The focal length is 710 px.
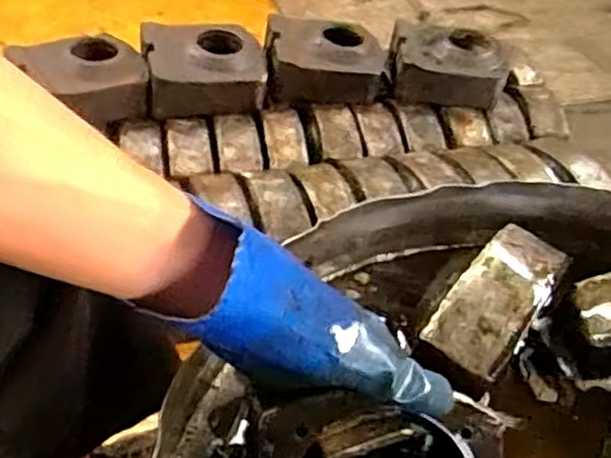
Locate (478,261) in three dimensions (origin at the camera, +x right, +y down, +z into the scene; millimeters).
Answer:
(132, 25, 548)

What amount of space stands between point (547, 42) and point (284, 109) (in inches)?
38.79

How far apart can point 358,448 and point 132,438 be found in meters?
0.411

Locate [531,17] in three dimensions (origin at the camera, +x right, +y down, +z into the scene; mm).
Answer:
(652, -609, 2068)

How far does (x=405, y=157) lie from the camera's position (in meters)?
1.106

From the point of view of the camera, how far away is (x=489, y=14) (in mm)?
1981

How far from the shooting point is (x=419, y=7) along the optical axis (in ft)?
6.831

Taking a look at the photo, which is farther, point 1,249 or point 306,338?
point 306,338

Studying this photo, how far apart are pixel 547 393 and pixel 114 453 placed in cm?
43.9

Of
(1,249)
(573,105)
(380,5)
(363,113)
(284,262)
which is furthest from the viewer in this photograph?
(380,5)

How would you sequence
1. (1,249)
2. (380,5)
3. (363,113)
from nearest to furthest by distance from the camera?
1. (1,249)
2. (363,113)
3. (380,5)

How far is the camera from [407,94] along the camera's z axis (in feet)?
4.025

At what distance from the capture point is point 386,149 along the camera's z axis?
113.0cm

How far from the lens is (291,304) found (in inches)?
15.35

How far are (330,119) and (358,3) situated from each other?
1.054 meters

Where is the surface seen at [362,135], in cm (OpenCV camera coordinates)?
(9.2, -15.1, 114.8)

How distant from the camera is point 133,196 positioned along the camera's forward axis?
14.51 inches

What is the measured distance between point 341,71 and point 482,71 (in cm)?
23.2

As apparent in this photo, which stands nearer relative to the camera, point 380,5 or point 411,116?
point 411,116

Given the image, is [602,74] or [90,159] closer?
[90,159]

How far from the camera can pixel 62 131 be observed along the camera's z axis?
13.85 inches

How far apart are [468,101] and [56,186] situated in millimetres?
960

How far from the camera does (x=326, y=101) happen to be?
1.178 meters
